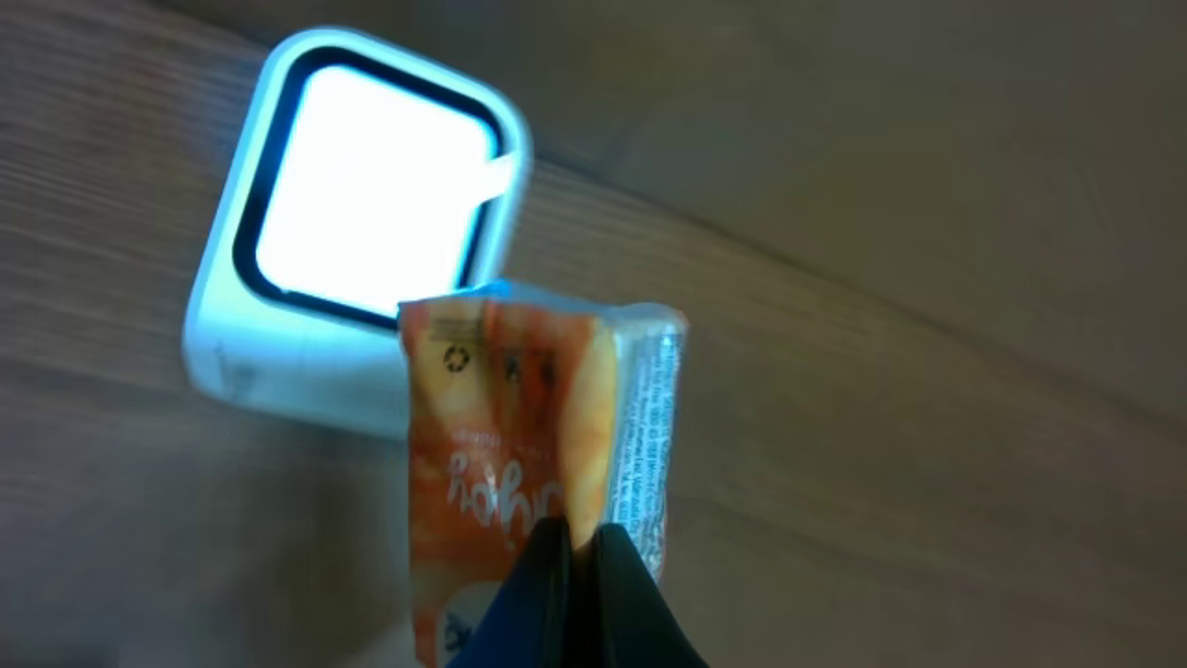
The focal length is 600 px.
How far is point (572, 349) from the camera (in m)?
0.091
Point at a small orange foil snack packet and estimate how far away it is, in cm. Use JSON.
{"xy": [542, 370], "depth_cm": 9.4}
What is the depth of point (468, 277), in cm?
21.0
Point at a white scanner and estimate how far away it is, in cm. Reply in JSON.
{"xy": [364, 221], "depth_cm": 19.8}
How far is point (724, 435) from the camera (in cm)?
31.7
